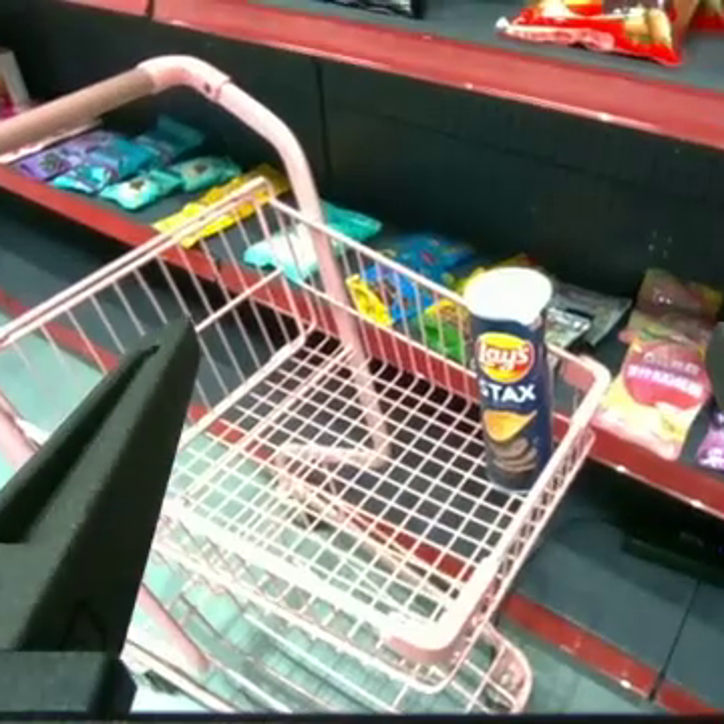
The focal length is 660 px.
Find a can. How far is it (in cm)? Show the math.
Location: (507, 405)
Edge pixels: (477, 379), (551, 378)
Apparent size = √((551 − 477)² + (379 − 378)²) = 74 px
Real size ≈ 6.0 cm
Depth = focal length × real size ÷ apparent size = 660 × 6.0 ÷ 74 = 53.5 cm
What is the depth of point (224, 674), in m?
1.05
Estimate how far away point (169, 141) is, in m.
1.30
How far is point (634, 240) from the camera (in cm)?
94.9
